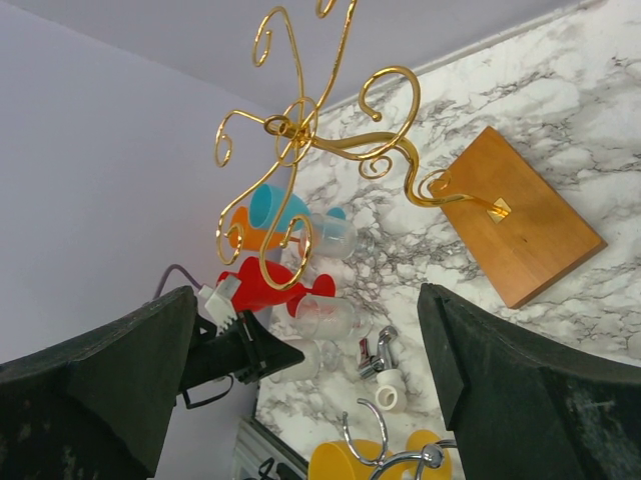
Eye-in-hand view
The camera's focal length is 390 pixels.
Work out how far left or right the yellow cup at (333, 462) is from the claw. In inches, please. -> Right by 0.7 inches.
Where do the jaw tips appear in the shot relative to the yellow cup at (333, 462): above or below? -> Above.
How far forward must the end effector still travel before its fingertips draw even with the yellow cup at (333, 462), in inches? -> 0.6 inches.
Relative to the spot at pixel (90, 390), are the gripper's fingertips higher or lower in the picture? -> Higher.
